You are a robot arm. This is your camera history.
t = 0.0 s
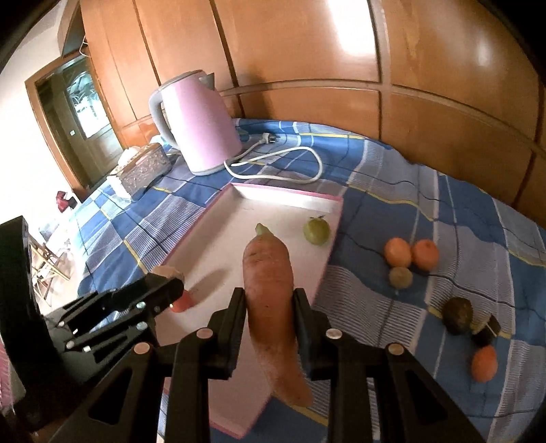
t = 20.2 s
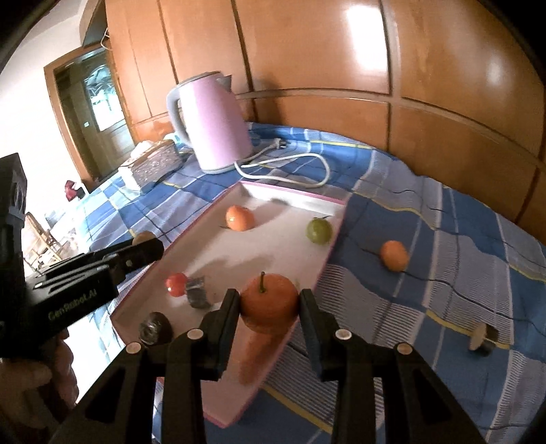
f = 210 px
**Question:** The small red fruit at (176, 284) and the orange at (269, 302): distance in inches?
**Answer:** 6.2

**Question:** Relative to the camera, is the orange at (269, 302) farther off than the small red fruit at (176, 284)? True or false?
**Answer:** false

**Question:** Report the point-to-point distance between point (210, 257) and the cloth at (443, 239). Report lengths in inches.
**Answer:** 13.7

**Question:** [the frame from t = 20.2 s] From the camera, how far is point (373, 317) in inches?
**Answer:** 7.5

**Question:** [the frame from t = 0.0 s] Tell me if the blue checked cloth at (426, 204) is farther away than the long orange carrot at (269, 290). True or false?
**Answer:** true

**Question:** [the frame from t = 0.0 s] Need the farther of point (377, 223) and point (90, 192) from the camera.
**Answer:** point (90, 192)

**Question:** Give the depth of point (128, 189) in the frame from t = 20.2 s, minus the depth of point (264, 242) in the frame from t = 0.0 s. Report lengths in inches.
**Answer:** 17.7

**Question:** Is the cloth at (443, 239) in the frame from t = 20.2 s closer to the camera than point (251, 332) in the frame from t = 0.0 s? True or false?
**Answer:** false

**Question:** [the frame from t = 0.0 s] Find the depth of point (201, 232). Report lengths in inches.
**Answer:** 11.9

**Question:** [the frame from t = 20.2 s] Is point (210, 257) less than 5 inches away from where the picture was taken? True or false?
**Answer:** false

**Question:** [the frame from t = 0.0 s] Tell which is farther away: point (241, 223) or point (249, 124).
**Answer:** point (249, 124)

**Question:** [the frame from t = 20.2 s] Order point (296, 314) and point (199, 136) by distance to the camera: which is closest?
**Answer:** point (296, 314)

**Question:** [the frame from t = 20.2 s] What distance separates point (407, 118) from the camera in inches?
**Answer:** 12.3

